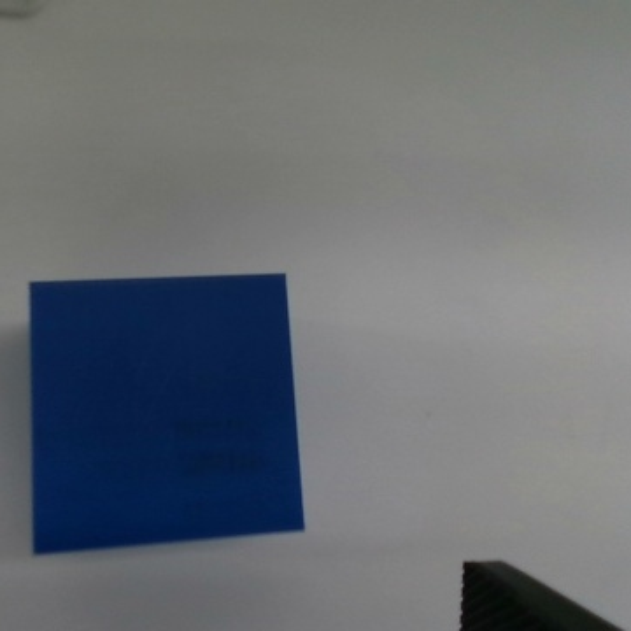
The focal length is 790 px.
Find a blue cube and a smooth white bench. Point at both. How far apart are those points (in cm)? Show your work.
Blue cube: at (165, 412), depth ~ 14.7 cm
Smooth white bench: at (538, 209), depth ~ 19.8 cm
Difference in the image plane ~ 9.9 cm
Depth difference = 19.8 - 14.7 = 5.1 cm
Straight-line distance = sqrt(difference in the image plane**2 + depth difference**2) = sqrt(9.9**2 + 5.1**2) = 11.1 cm
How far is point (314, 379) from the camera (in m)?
0.19
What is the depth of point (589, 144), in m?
0.20
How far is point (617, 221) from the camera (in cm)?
19.8
